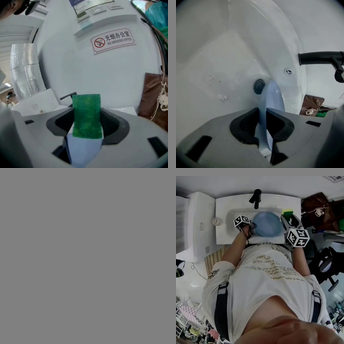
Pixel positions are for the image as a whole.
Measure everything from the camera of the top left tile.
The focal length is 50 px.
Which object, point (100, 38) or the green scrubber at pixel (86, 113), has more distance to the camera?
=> Looks like point (100, 38).
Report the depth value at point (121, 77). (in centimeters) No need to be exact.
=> It's 24 cm away.
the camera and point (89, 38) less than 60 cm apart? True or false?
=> True.
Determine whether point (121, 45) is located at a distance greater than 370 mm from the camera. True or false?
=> False.
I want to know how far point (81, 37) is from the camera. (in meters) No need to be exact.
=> 0.27 m from the camera.
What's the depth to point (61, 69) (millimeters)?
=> Approximately 429 mm.
